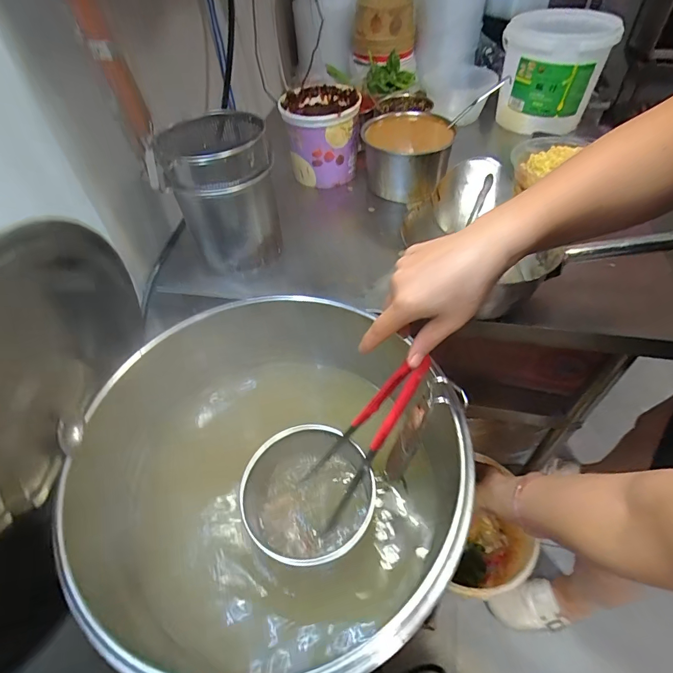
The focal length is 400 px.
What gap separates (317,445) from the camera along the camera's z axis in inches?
21.42

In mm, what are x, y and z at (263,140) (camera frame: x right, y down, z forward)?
(-97, -259, 532)

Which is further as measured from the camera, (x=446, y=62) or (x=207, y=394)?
(x=446, y=62)

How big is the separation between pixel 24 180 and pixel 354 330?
52.2cm

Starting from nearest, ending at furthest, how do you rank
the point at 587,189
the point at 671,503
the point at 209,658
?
the point at 671,503
the point at 587,189
the point at 209,658

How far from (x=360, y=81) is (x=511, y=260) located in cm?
84.7

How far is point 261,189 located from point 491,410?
587 mm

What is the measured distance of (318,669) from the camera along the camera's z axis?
0.308 meters

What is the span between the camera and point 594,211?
335 millimetres

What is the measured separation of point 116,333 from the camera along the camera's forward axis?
2.279 feet

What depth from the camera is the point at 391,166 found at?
720 mm

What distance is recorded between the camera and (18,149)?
51.9 centimetres

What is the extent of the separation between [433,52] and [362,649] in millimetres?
1214

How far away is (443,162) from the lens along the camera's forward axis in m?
0.717

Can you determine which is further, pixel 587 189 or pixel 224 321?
pixel 224 321

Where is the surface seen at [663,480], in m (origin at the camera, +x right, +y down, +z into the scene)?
(0.260, 0.115, 0.320)

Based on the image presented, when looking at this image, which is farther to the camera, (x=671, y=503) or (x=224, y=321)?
(x=224, y=321)

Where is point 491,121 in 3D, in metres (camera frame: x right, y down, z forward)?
(0.371, -0.515, 0.963)

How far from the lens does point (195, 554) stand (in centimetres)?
50.5

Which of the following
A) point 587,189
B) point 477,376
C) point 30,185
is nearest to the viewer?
point 587,189

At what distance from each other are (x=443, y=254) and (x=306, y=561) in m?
0.341

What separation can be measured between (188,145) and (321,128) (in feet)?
0.781

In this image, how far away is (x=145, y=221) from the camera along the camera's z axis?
0.655m
